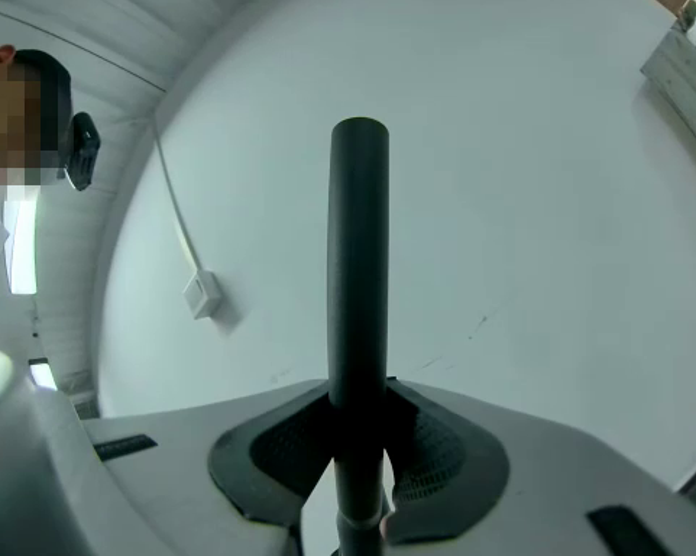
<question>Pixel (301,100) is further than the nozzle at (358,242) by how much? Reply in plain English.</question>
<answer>Subtracting the depth of the nozzle at (358,242) from that of pixel (301,100) gives 32.6 cm.</answer>
